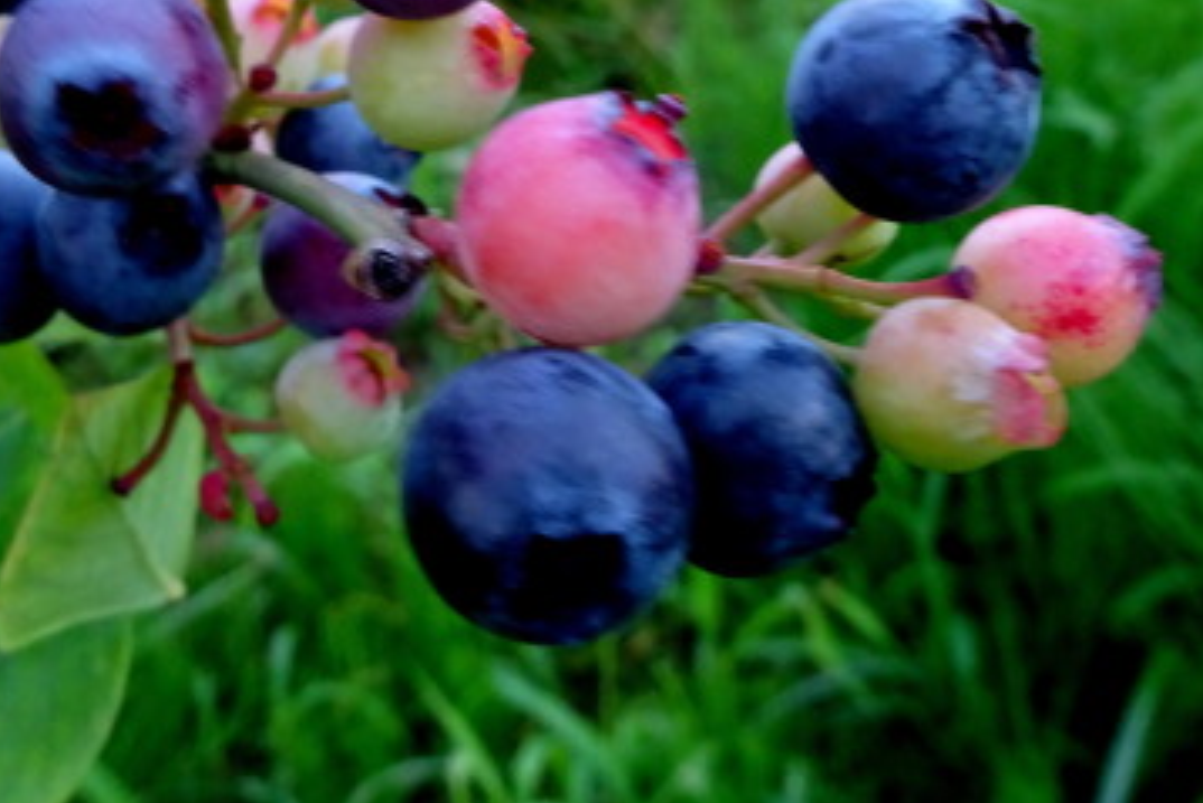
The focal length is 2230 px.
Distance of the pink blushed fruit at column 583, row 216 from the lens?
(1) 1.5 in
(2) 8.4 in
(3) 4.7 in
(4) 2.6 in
(3) 4.7 in

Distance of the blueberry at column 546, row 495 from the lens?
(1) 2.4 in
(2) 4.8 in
(2) 4.8 in

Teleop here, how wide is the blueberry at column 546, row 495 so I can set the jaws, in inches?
0.6 in.

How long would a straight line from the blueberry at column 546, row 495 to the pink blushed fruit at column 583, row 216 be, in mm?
16 mm.

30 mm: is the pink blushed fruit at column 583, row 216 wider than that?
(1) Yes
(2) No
(2) No

